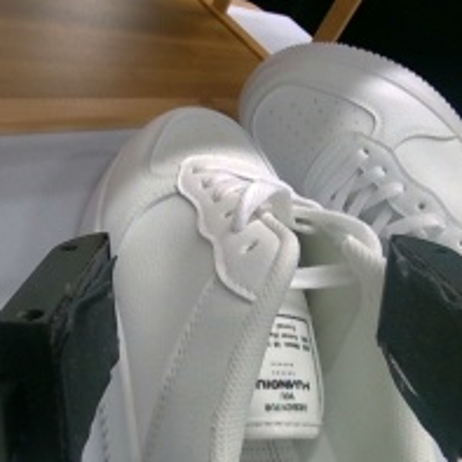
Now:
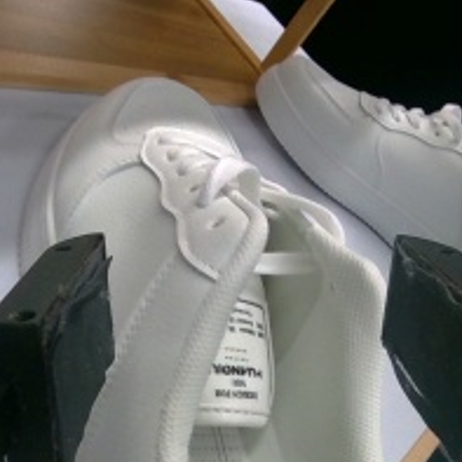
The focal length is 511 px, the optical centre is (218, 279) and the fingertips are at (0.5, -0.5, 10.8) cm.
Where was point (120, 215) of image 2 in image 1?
[162, 245]
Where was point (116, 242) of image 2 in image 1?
[159, 271]
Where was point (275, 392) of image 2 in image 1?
[325, 403]
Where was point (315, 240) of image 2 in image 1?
[350, 252]
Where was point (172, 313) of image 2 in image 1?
[215, 335]
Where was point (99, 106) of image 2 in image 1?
[136, 141]
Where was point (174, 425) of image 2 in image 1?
[224, 441]
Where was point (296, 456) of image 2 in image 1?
out of view
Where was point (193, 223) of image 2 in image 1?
[228, 249]
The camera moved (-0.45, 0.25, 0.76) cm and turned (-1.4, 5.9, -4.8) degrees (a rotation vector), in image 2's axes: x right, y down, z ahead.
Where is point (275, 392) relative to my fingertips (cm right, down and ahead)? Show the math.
In image 1: (325, 403)
Lens distortion: small
With the camera's turn undone = (325, 403) rotated by (1.4, -5.9, 4.8) degrees = (261, 394)
Disparity in x = 261 - 275 = -14 px
Pixels from centre = 261 - 218 = 43 px
Depth = (focal length * move right - pixels from centre * move ahead) / disparity = (511 * (-0.45) - 43 * 0.76) / (-14) = (-229.95 - 32.68) / (-14) = -262.63 / (-14) = 18.8 cm
Right of the camera = (x - centre x) * depth / focal length = (275 - 218) * 18.8 / 511 = 2.1 cm
Down from the camera = (y - centre y) * depth / focal length = (392 - 279) * 18.8 / 511 = 4.2 cm
From the fingertips = (right, down, depth) - fingertips = (2.1, 4.2, 18.8) - (0.5, -0.5, 10.8) = (1.6, 4.7, 8.0) cm
Between the fingers? no
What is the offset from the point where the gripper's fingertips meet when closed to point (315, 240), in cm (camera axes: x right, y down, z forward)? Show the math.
In image 1: (350, 252)
Lens distortion: small
With the camera's turn undone = (350, 252) rotated by (1.4, -5.9, 4.8) degrees = (298, 249)
Disparity in x = 298 - 315 = -17 px
Pixels from centre = 298 - 218 = 80 px
Depth = (focal length * move right - pixels from centre * move ahead) / disparity = (511 * (-0.45) - 80 * 0.76) / (-17) = (-229.95 - 60.8) / (-17) = -290.75 / (-17) = 17.1 cm
Right of the camera = (x - centre x) * depth / focal length = (315 - 218) * 17.1 / 511 = 3.2 cm
Down from the camera = (y - centre y) * depth / focal length = (240 - 279) * 17.1 / 511 = -1.3 cm
From the fingertips = (right, down, depth) - fingertips = (3.2, -1.3, 17.1) - (0.5, -0.5, 10.8) = (2.7, -0.8, 6.3) cm
Between the fingers? no
